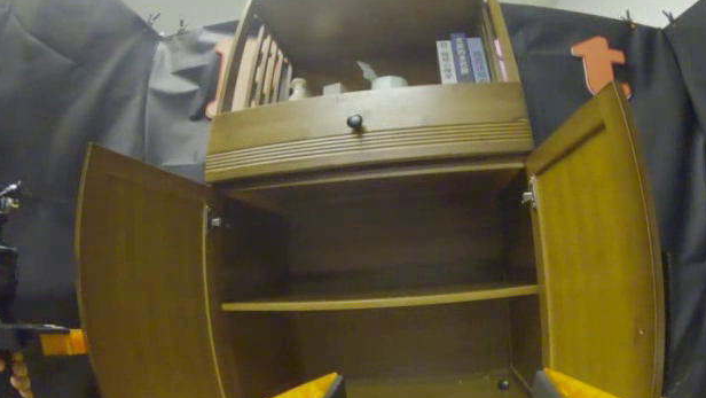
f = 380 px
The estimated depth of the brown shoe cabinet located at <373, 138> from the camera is 521 mm.
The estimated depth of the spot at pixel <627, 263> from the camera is 238 mm.
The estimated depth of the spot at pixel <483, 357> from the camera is 750 mm.
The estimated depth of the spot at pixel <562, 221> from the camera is 387 mm.
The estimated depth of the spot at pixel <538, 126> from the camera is 888 mm.
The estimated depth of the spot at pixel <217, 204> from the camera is 590 mm.
